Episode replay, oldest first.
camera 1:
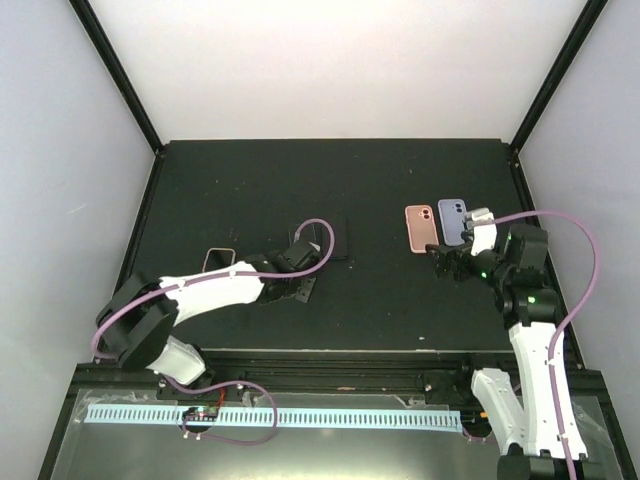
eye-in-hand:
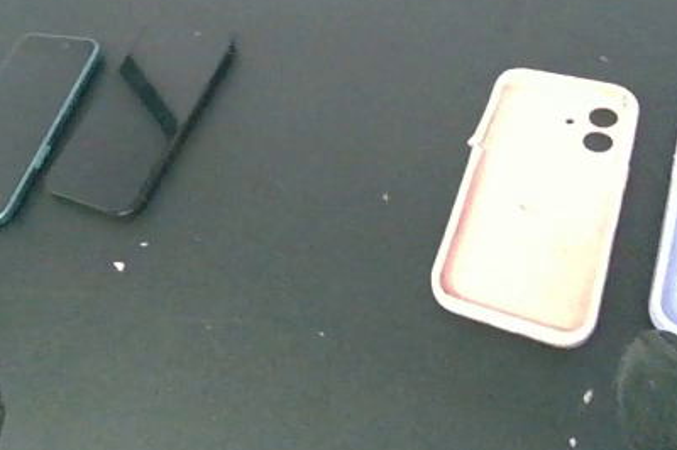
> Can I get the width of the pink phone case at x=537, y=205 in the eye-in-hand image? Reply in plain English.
Width-wise, the pink phone case at x=537, y=205 in the eye-in-hand image comes in at 0.079 m.
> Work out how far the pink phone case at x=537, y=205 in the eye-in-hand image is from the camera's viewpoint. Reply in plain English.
Seen from the camera, the pink phone case at x=537, y=205 in the eye-in-hand image lies at a depth of 0.343 m.
